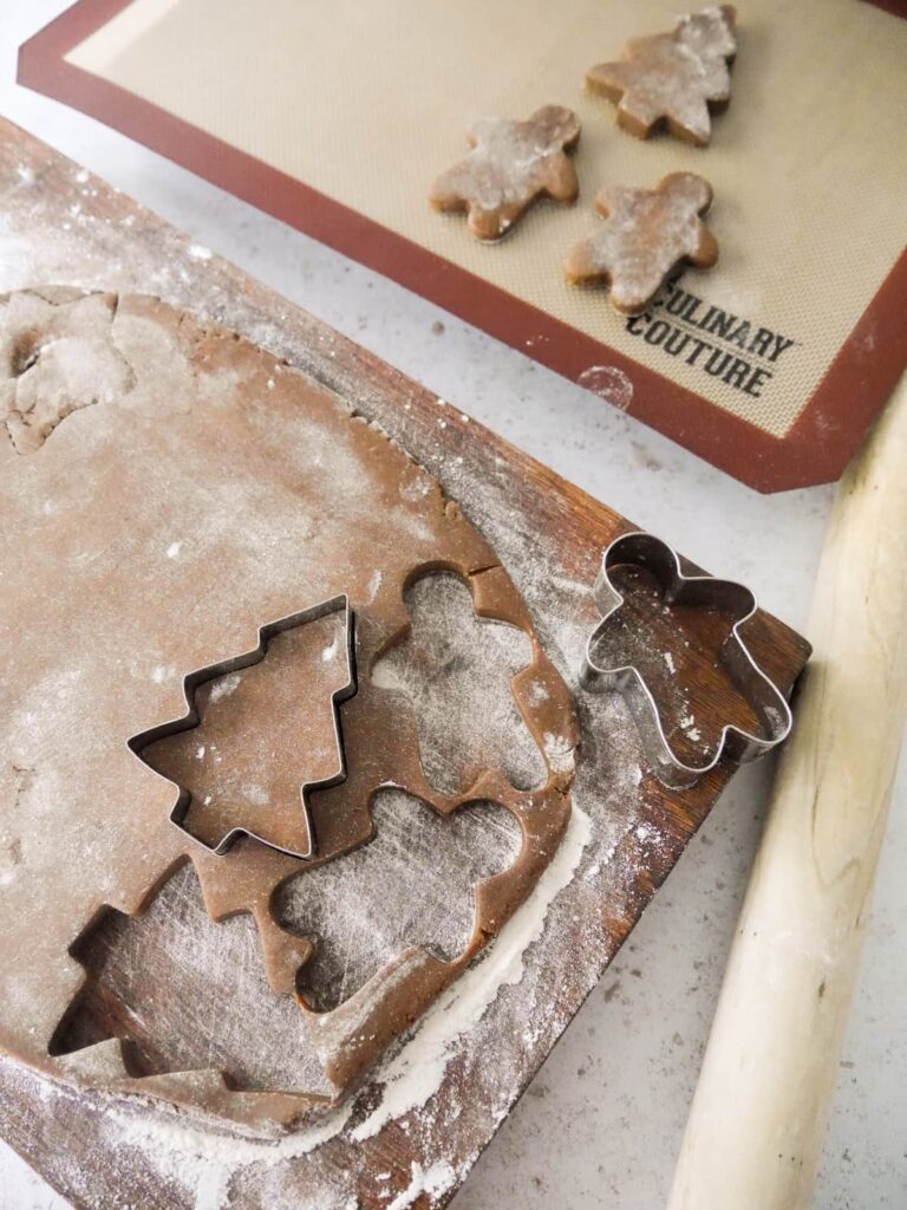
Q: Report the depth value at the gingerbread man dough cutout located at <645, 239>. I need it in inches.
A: 19.1
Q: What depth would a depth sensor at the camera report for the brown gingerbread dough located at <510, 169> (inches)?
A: 19.8
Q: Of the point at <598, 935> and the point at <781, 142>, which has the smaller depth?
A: point at <598, 935>
